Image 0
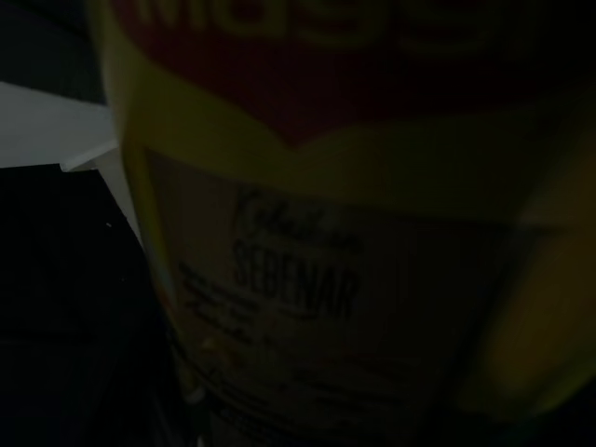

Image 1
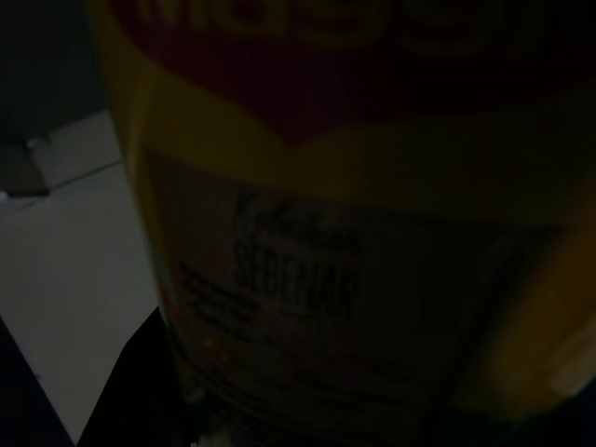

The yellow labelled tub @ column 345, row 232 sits 54 millimetres from the camera.
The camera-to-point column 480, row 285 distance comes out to 55 millimetres.
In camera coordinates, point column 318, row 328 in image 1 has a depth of 61 millimetres.
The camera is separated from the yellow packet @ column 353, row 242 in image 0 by 57 millimetres.
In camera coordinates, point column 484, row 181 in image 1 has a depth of 49 millimetres.
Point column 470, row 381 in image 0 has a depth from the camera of 66 millimetres.
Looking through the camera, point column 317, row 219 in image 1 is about 54 millimetres away.
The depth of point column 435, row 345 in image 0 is 62 millimetres.
